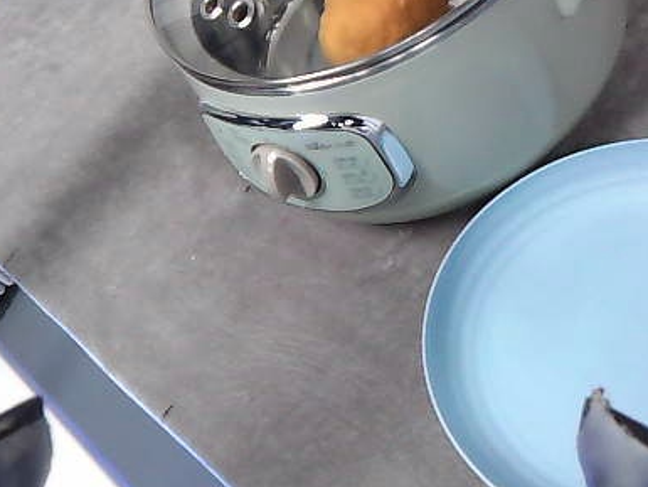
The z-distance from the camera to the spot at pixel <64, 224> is 58.6cm.
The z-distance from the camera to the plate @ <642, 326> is 36.3cm.
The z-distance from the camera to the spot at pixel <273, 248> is 48.9cm.
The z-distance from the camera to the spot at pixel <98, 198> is 58.5cm.
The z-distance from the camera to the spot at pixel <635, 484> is 11.3cm.
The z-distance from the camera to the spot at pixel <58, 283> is 55.6cm.
